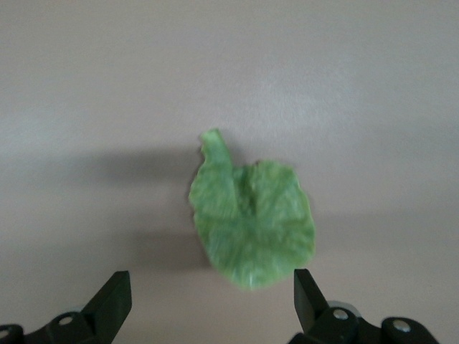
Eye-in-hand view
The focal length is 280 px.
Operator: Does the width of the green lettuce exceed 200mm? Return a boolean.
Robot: False
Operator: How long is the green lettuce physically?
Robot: 143mm
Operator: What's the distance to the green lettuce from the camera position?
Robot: 241mm
